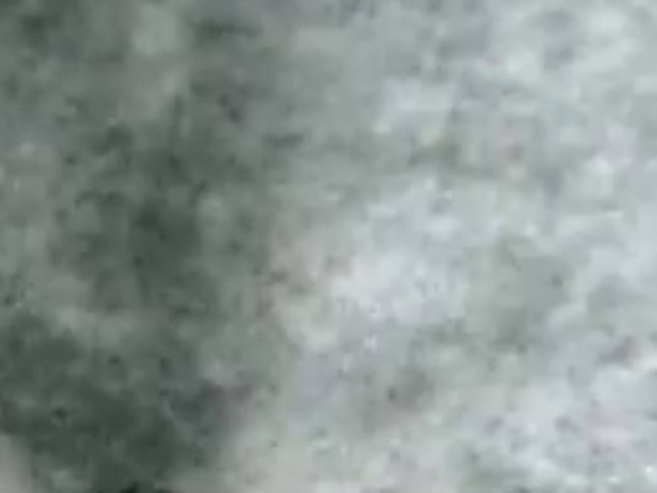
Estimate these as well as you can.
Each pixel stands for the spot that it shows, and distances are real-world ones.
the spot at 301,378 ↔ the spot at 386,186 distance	2 centimetres.
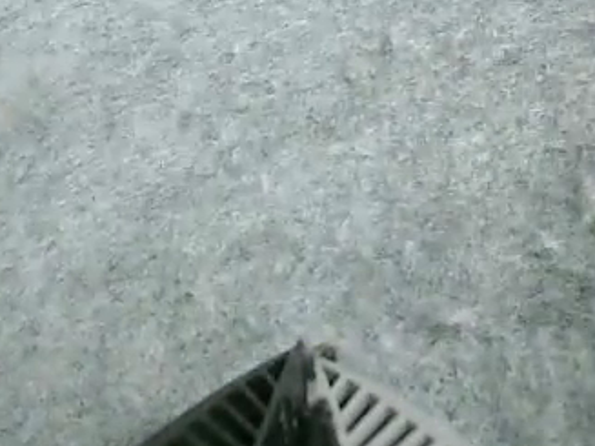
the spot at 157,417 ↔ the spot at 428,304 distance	7 centimetres.
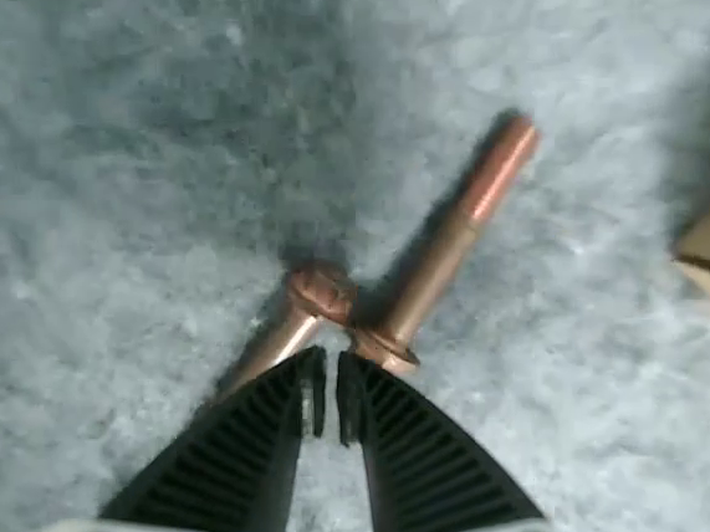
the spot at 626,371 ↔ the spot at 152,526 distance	12 centimetres.
